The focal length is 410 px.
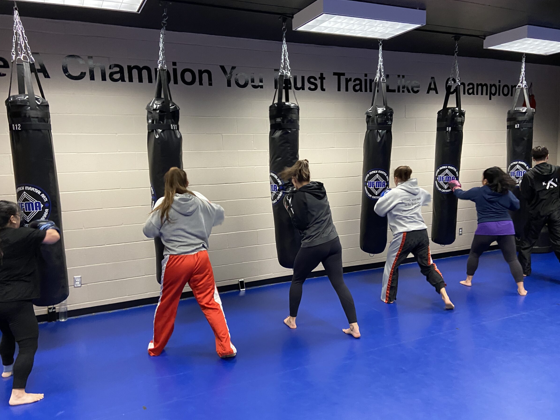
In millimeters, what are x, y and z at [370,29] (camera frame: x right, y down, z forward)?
(837, -1682, 3875)

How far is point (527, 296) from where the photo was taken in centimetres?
430

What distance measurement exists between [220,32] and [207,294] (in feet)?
9.10

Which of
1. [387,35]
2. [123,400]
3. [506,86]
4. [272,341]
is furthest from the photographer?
[506,86]

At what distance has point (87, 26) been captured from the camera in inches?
153

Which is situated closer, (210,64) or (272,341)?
(272,341)

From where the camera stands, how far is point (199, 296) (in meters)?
3.10

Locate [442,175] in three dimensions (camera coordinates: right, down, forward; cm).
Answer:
(177, -38, 453)

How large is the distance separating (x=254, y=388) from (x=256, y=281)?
225 centimetres

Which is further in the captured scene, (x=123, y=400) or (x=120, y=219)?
(x=120, y=219)

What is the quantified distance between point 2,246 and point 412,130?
4917 millimetres

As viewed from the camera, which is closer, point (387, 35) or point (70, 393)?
point (70, 393)

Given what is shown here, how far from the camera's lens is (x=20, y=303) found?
8.51 feet

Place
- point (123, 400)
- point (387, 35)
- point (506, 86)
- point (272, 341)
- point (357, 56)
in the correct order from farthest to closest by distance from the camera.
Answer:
point (506, 86)
point (357, 56)
point (387, 35)
point (272, 341)
point (123, 400)

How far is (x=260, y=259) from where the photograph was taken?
16.2ft

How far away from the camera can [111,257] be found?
13.7 ft

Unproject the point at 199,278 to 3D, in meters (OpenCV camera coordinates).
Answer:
(-0.60, 0.51, 3.07)

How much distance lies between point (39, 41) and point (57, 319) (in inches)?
103

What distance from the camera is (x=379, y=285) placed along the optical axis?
486 centimetres

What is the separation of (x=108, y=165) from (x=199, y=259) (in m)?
1.71

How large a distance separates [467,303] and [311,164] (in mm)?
2295

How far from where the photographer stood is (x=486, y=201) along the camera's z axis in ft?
14.3

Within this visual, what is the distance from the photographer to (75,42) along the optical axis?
386 cm
